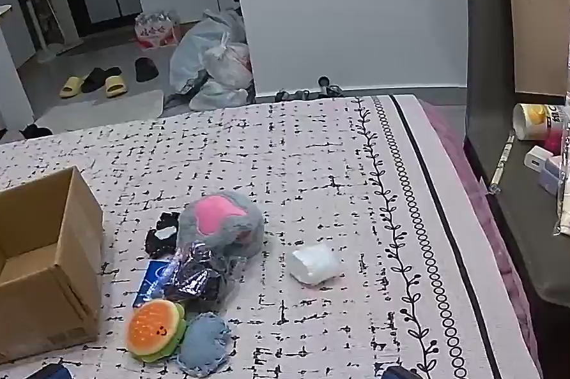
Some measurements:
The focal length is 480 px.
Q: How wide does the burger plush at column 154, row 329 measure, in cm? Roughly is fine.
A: 5 centimeters
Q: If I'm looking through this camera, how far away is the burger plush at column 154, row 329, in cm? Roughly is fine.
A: 42 centimeters
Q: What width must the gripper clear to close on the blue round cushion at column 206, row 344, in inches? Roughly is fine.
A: 2 inches
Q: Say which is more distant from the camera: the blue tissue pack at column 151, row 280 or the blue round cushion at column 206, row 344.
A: The blue tissue pack
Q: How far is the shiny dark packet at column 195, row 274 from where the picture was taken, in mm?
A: 455 millimeters
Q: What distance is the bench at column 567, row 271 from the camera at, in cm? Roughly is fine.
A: 43 centimeters
